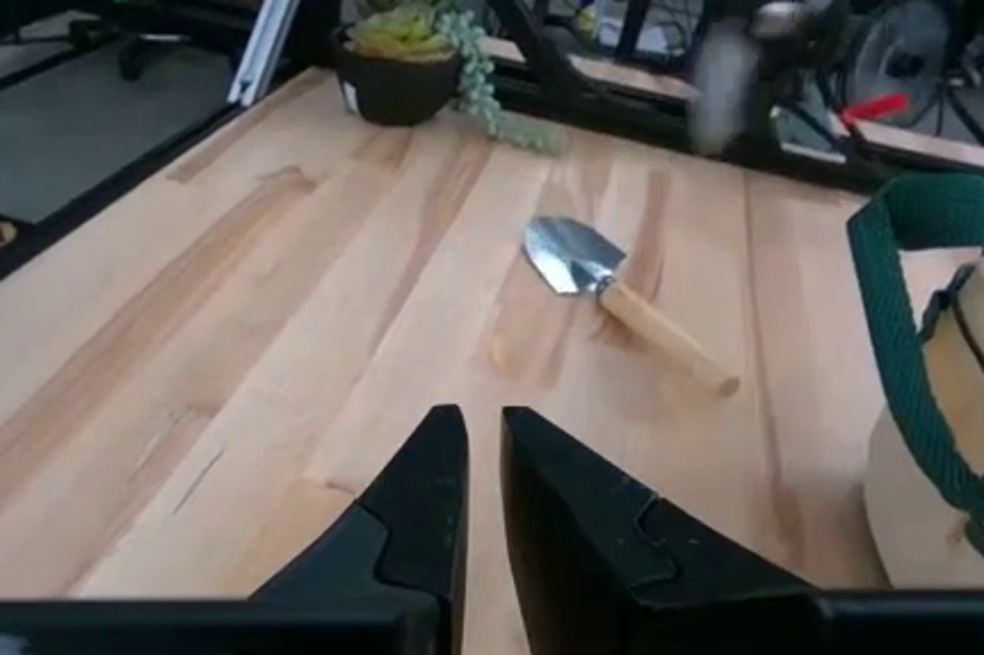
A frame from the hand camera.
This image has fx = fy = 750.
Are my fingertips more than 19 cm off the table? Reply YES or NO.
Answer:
NO
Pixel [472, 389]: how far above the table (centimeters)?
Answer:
Pixel [472, 389] is 0.0 cm above the table.
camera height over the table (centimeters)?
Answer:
The lens's height over the table is 23.2 cm.
